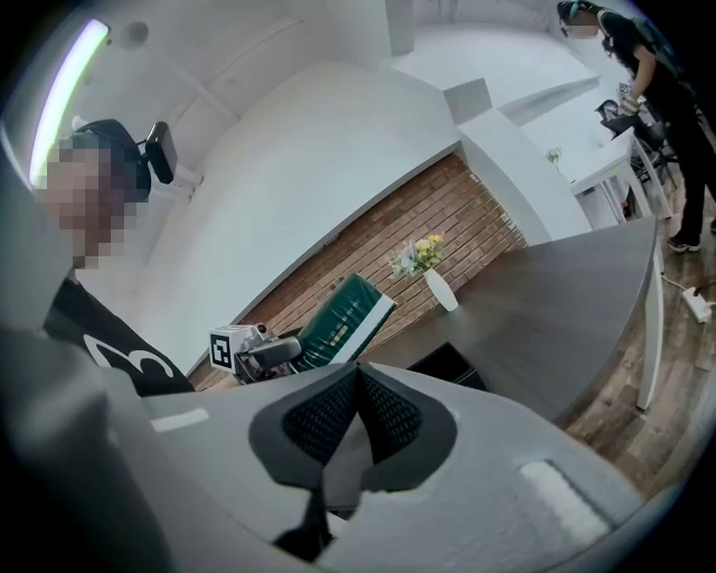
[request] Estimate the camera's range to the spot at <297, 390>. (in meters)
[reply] approx. 0.069 meters
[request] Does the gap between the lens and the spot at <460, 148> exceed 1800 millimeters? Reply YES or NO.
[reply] NO
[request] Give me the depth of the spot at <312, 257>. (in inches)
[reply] approx. 38.8 inches
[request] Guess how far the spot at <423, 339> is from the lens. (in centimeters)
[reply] approx. 62.5 centimeters
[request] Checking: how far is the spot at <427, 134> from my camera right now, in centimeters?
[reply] approx. 71.7 centimeters
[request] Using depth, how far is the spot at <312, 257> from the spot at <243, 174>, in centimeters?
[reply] approx. 82.8 centimeters
